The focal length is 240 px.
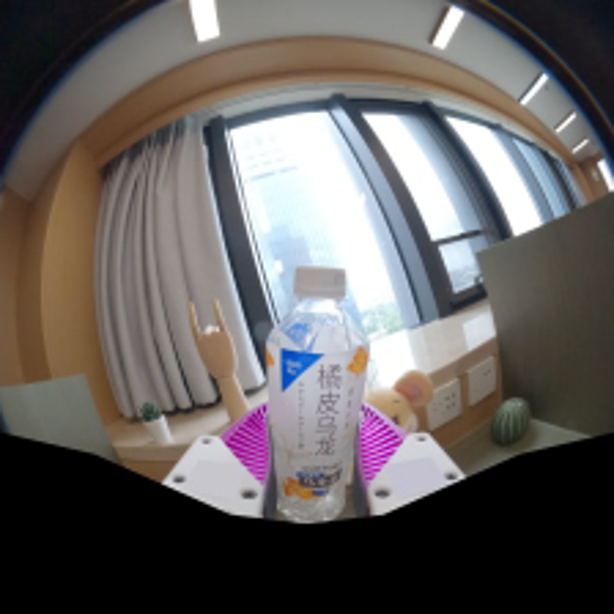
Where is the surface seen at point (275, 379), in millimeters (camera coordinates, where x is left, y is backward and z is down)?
(14, -104, 33)

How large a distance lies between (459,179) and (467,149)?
0.985 feet

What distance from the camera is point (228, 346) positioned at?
19.65 inches

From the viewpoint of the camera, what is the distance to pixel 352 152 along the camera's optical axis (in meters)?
1.144

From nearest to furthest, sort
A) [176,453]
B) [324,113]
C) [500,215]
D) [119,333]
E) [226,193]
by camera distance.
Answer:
[176,453] < [119,333] < [226,193] < [500,215] < [324,113]

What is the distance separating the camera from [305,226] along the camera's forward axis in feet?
3.525

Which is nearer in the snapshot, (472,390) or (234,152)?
(472,390)

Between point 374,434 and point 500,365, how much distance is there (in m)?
0.522

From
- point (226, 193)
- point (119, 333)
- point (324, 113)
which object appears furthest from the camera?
point (324, 113)

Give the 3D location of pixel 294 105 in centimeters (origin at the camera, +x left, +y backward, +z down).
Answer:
(8.2, -109.3, -125.3)

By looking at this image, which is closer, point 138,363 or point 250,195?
point 138,363

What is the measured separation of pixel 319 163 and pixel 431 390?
47.35 inches

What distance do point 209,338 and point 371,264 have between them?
837 mm

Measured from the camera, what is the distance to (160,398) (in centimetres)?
62.2

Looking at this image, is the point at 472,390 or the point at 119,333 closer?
the point at 472,390

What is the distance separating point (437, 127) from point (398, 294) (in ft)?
4.316

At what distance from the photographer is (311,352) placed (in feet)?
0.315

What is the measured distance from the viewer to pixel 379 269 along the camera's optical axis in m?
1.094

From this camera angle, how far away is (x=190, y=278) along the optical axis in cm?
72.4

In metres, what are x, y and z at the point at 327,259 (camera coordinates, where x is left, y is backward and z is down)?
(-0.090, -1.071, -0.214)

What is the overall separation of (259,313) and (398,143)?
4.091 ft

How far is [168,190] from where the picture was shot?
77.0 cm

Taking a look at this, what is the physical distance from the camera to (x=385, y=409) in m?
0.313
